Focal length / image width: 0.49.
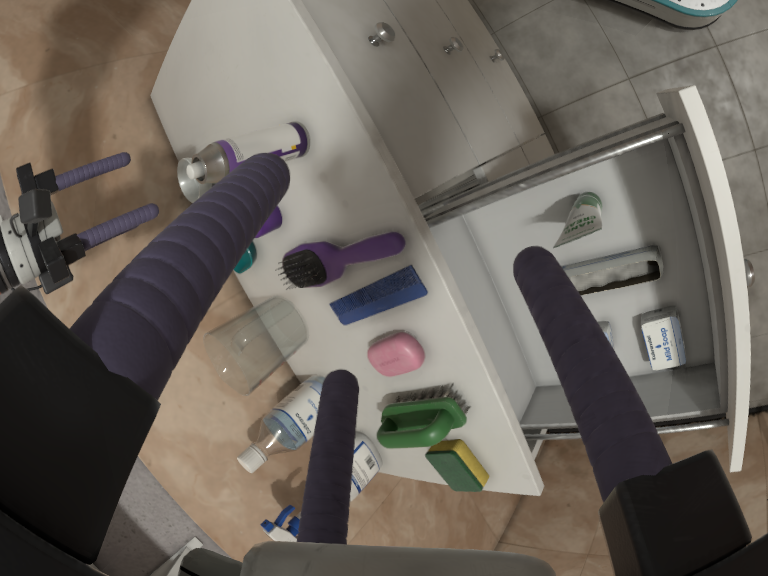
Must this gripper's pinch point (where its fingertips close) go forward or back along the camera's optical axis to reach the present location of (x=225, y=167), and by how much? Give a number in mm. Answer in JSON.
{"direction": "forward", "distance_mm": 200}

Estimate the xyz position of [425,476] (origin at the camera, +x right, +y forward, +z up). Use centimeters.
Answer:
(7.8, 63.9, -35.5)

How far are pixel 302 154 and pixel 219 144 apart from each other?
0.117m

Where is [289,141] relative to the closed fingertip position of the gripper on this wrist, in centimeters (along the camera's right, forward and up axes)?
(-10.8, 25.7, 16.5)

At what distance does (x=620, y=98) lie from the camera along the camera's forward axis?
80.5 centimetres

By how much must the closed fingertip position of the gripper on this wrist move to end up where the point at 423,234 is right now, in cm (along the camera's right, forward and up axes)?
(4.4, 26.0, 5.4)

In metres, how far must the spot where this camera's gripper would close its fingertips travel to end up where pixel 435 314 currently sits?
0.305

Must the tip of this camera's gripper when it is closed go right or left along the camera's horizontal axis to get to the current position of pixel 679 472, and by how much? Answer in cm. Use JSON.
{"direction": "right", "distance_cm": 5.7}

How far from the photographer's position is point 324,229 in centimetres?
48.1

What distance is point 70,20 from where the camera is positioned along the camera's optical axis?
1.532 ft

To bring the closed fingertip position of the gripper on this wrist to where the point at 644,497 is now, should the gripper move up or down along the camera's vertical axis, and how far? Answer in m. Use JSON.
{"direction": "down", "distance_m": 0.042}

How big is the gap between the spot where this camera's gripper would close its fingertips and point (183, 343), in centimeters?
9.5

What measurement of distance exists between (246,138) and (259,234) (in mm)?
169

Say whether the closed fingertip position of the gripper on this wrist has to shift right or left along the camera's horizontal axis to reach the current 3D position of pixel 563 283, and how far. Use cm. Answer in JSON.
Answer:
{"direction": "right", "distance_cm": 5.5}

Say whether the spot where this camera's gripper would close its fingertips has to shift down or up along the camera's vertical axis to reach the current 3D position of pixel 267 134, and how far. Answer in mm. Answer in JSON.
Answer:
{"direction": "up", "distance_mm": 167}

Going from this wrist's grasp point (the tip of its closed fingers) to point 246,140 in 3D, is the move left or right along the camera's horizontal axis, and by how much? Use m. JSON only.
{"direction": "left", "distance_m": 0.145}

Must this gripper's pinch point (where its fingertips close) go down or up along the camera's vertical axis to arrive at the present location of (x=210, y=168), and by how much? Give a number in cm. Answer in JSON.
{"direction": "up", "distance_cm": 11.6}

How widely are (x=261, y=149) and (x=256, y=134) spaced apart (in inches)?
0.80

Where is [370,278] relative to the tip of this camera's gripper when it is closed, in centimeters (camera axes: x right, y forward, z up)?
(-1.6, 33.3, 0.9)

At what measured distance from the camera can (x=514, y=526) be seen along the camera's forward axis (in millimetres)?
1131
